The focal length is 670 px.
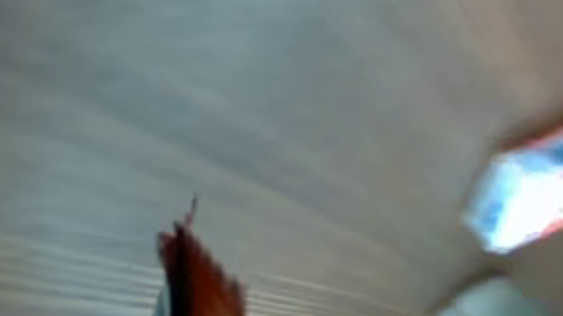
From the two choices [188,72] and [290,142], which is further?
[290,142]

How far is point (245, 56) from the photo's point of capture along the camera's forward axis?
0.190 metres

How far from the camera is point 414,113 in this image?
265 millimetres

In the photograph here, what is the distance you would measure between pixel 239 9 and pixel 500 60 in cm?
13.6

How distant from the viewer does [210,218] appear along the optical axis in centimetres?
24.0

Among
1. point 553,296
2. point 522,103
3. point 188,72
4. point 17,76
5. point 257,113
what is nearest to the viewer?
point 17,76

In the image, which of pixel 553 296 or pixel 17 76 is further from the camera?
pixel 553 296

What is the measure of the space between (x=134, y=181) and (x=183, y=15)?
59 mm

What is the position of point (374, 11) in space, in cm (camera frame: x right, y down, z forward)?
(2.7, -4.3, 20.8)

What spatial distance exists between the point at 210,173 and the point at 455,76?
0.104 metres

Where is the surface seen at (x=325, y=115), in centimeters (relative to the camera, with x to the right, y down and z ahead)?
(1.4, -1.4, 23.3)

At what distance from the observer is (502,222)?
340mm

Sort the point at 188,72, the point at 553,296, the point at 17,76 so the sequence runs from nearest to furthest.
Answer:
the point at 17,76
the point at 188,72
the point at 553,296

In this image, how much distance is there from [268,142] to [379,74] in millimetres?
44

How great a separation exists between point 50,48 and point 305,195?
137 mm

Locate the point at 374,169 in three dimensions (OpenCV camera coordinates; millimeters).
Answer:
(37, 5, 282)

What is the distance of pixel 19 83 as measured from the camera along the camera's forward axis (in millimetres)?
152

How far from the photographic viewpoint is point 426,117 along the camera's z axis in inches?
10.75

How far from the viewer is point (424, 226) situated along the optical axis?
0.360 metres

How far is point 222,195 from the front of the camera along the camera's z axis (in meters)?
0.234

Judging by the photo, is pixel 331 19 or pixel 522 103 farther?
pixel 522 103

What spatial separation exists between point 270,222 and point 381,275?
0.441 feet

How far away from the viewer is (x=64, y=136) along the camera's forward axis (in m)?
0.172
